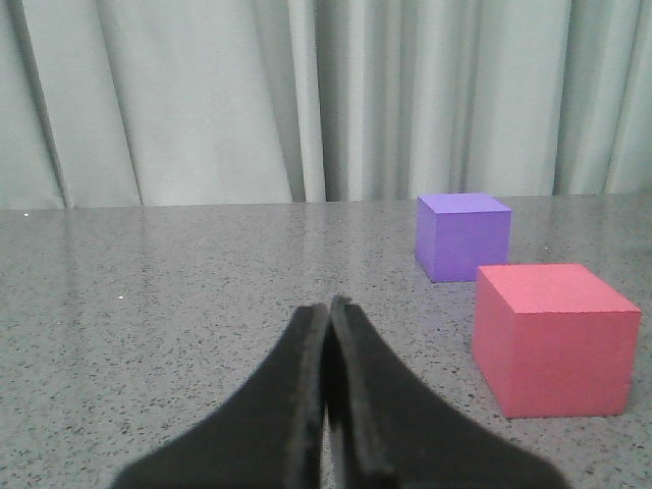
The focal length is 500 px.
the purple block z-depth:
39.9cm.
